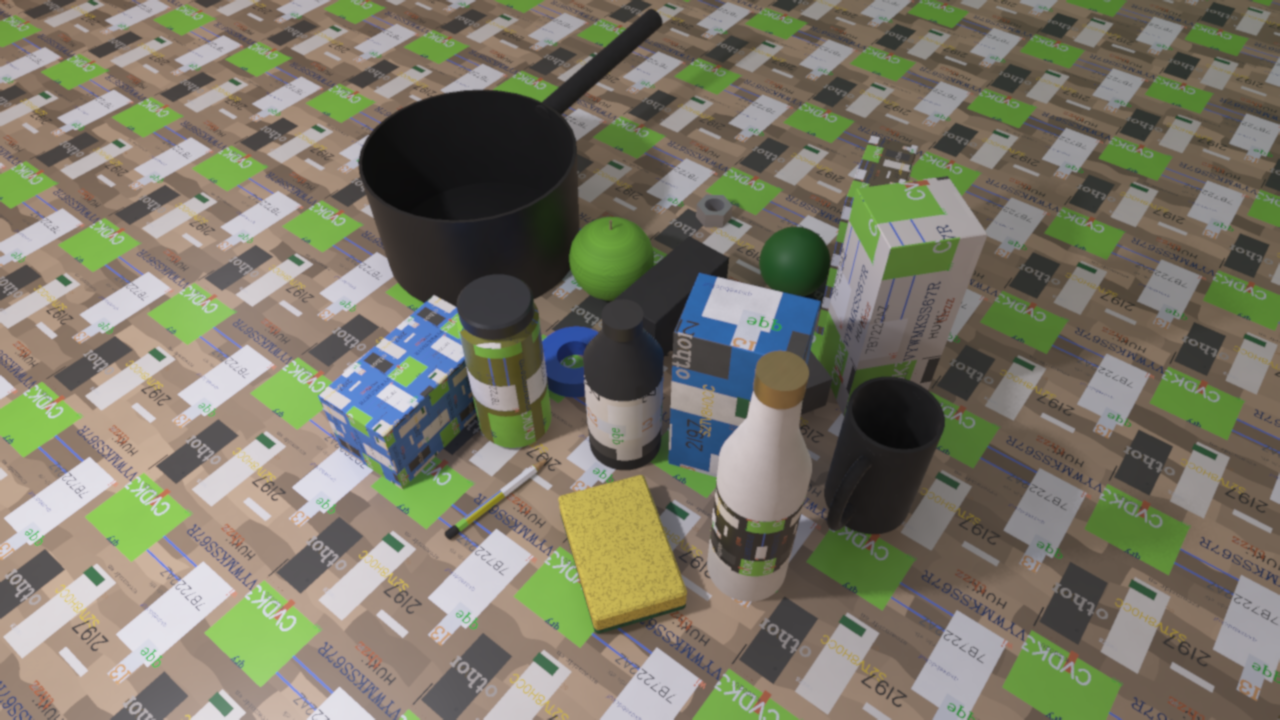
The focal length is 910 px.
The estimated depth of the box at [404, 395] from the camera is 70.7 cm.
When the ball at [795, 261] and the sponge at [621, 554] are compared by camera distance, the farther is the ball.
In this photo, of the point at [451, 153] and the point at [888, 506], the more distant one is the point at [451, 153].
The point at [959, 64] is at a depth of 114.4 cm.
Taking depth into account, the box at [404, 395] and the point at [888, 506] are 37.8 cm apart.
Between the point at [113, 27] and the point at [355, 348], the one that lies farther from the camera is the point at [113, 27].
